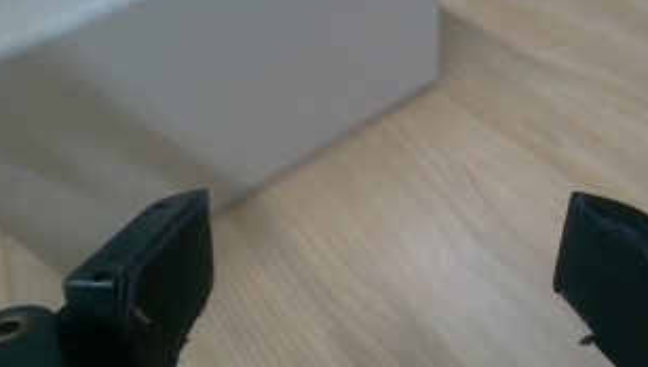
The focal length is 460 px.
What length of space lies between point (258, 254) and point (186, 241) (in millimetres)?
192

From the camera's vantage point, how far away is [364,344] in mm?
227

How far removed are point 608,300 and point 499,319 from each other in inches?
6.15

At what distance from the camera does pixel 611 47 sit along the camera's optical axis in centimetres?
33.2

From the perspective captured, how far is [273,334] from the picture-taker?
0.785ft

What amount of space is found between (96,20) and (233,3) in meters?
0.060

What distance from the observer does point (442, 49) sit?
36.4 cm

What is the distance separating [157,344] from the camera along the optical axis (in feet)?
0.236

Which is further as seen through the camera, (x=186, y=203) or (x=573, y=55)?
(x=573, y=55)

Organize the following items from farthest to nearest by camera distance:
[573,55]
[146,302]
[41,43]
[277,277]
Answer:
[573,55] > [277,277] > [41,43] > [146,302]

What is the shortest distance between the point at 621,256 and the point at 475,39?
0.326 meters

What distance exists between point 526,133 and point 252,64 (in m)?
0.179

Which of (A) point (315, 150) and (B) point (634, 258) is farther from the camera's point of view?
(A) point (315, 150)

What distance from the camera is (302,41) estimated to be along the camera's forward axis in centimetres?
25.5

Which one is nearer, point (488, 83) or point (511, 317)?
point (511, 317)

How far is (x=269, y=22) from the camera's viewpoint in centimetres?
23.6

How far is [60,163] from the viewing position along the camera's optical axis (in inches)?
8.71

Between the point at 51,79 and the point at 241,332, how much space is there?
149 mm

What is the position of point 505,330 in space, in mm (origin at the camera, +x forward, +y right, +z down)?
(219, 89, 72)

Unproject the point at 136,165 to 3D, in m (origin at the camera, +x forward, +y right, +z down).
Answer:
(0.245, -0.099, -0.009)

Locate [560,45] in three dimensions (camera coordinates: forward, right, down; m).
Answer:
(0.343, 0.179, -0.105)

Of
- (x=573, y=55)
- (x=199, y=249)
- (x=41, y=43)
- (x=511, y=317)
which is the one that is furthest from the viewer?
(x=573, y=55)

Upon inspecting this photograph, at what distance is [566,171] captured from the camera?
270 mm
